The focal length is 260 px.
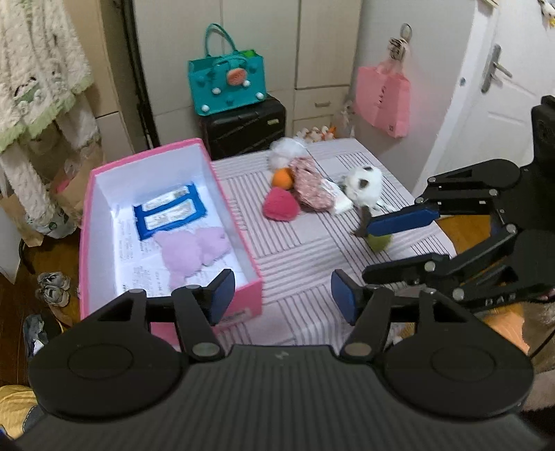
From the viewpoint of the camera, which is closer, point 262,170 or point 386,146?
point 262,170

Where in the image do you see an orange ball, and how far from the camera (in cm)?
(283, 178), 47.1 cm

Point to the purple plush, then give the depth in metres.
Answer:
[193,251], 0.350 metres

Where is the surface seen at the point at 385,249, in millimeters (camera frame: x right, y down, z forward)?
(178, 59, 411)

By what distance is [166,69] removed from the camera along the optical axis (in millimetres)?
873

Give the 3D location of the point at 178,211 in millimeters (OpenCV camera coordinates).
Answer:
(-175, -6, 424)

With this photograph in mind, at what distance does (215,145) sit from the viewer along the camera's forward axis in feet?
3.293

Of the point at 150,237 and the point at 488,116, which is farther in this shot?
the point at 488,116

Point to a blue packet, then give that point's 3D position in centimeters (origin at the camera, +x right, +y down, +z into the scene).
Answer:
(170,213), at (-18.9, -0.2, 42.0)

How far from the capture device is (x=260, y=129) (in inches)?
40.76

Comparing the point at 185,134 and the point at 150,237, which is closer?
the point at 150,237

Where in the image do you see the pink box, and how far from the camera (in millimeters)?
(243, 242), 283 millimeters

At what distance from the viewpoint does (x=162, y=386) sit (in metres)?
0.041

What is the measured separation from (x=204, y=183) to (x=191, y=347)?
437mm

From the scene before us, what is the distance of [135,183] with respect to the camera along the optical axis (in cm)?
40.7

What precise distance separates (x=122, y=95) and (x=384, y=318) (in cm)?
135.3

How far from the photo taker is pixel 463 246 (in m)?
1.210

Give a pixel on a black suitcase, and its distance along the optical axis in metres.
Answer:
[246, 126], 0.996 metres

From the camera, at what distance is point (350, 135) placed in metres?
1.341

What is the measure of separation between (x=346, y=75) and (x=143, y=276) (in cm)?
135.4

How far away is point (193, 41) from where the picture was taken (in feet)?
2.738

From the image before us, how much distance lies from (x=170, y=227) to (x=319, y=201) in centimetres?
25.5

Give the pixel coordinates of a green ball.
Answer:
[380, 240]
